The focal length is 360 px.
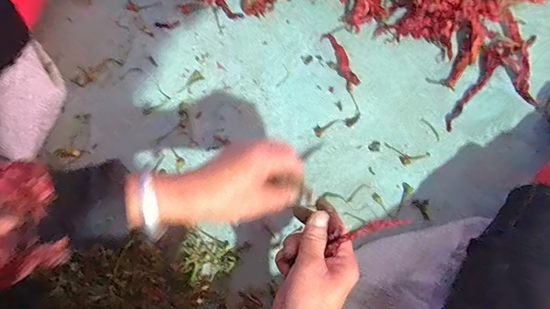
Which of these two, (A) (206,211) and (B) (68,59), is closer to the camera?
(A) (206,211)

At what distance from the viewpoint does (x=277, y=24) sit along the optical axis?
0.523 meters

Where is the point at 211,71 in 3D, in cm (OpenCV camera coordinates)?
(-9.0, -11.8, 50.5)

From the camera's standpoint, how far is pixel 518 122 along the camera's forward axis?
49.6 cm

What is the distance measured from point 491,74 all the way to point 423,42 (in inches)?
4.10

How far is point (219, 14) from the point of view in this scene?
52.6 cm

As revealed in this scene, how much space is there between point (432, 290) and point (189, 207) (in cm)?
29.5

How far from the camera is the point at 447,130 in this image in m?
0.487

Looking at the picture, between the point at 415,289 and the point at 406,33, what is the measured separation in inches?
13.75

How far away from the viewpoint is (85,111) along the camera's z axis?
1.599ft

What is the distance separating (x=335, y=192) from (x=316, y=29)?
240 millimetres

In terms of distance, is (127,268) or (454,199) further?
(454,199)

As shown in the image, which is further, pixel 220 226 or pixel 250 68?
pixel 250 68

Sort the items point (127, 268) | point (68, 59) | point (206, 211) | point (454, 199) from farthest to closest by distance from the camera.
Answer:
point (68, 59) > point (454, 199) > point (127, 268) > point (206, 211)

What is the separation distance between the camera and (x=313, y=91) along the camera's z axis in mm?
501

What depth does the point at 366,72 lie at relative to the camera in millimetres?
505

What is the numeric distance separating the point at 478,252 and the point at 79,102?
0.525 meters

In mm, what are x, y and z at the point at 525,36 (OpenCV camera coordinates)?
(363, -172, 518)

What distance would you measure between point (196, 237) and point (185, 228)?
1.9cm

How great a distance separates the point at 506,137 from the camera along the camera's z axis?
0.491 meters

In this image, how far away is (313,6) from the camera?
531mm

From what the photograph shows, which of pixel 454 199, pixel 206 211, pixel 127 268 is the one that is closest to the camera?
pixel 206 211

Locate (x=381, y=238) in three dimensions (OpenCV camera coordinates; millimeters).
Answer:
(134, 105, 448)
